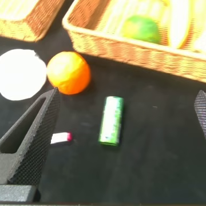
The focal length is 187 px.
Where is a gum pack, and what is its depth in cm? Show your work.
Position in the image: (110, 119)
Edge pixels: (108, 145), (115, 96)
Size in the image = √((115 − 108)² + (145 − 96)²) = 49 px
Actual size ≈ 8.4 cm
Distance from the camera = focal length × actual size / size in the image = 187 × 8.4 / 49 = 32.1 cm
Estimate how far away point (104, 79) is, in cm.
36.6
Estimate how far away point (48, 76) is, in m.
0.317
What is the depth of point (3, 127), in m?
0.353
